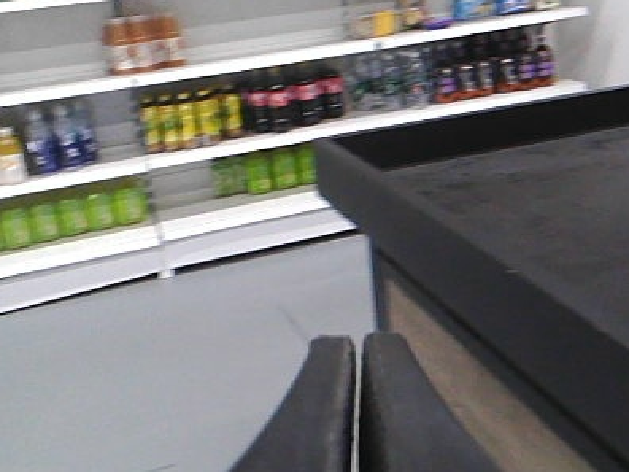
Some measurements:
Of the spot at pixel (x=393, y=434) and the spot at pixel (x=165, y=320), the one farther from the camera is the spot at pixel (x=165, y=320).
Weighing the spot at pixel (x=308, y=99) against the spot at pixel (x=138, y=336) for camera distance, the nearer is the spot at pixel (x=138, y=336).
Judging by eye, the spot at pixel (x=555, y=208) is 1.02 meters from the camera.
The spot at pixel (x=294, y=54) is at a depth of 2.88 meters.
The Euclidean distance from the spot at pixel (x=138, y=336) to the spot at pixel (x=593, y=185) measures 1.65 meters.
The z-distance from the camera to the spot at pixel (x=593, y=185) is 1.10 meters.
